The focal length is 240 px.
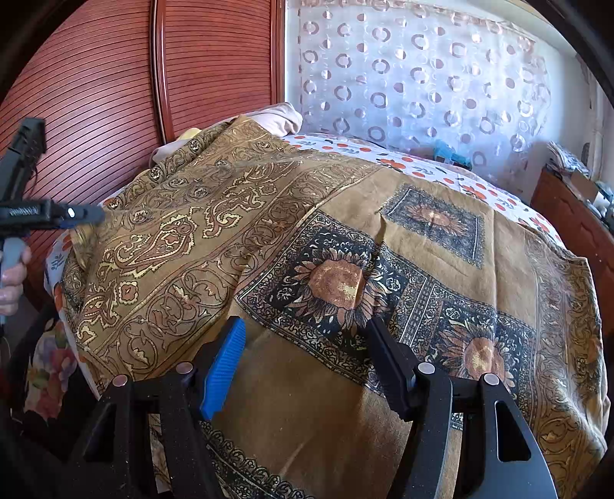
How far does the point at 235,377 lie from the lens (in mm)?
97

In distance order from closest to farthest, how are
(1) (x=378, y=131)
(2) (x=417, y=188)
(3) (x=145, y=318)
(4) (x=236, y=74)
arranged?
(3) (x=145, y=318), (2) (x=417, y=188), (4) (x=236, y=74), (1) (x=378, y=131)

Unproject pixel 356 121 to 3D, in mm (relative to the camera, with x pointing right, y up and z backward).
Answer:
(429, 1174, -1715)

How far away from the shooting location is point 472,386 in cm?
6.0

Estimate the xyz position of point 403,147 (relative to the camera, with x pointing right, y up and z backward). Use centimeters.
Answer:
(80.7, 92.6, -167.3)

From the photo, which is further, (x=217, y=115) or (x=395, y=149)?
(x=395, y=149)

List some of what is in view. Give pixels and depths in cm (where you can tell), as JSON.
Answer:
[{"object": "ribbed wooden panel", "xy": [96, 77]}, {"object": "dotted curtain", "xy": [422, 77], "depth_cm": 122.8}, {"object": "cluttered wooden dresser", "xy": [568, 215]}, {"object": "golden-brown cloth", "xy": [345, 238], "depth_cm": 15.9}]

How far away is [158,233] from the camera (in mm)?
148

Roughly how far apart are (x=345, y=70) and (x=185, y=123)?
1515 millimetres

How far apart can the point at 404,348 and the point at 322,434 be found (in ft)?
0.161

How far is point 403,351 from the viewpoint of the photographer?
81 mm

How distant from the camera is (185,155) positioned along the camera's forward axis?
0.826 ft

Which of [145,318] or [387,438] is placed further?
[145,318]

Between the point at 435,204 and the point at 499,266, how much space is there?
99mm

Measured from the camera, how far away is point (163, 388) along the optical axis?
0.058m

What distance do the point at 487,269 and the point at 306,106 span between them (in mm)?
2175

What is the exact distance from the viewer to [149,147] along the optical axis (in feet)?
1.981

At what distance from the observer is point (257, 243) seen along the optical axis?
0.156 m
